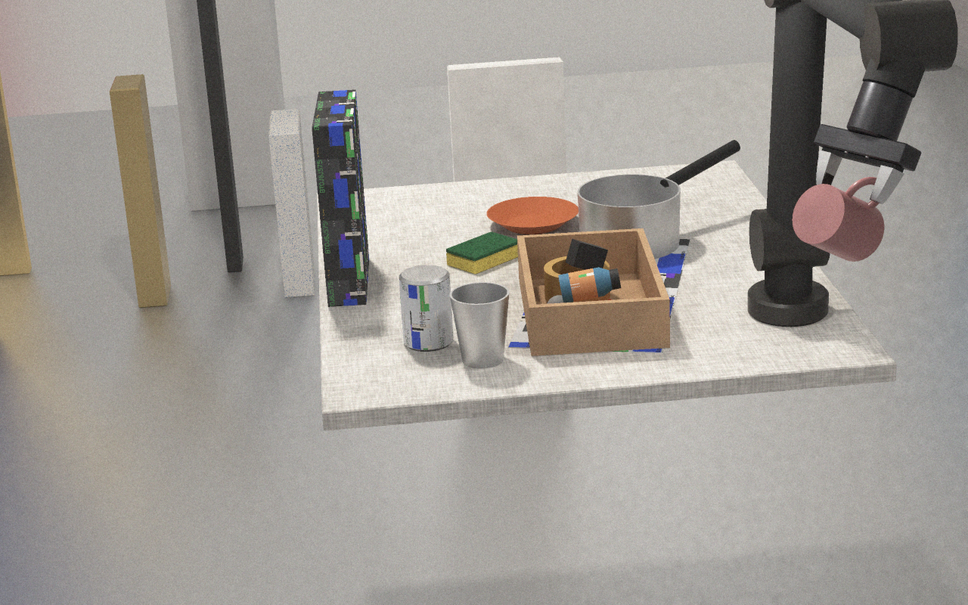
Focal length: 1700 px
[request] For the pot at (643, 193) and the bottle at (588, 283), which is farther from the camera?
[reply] The pot.
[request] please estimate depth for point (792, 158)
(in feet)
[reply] 7.9 feet.
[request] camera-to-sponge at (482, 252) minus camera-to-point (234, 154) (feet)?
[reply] -9.4 feet.
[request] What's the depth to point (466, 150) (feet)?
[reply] 12.9 feet.
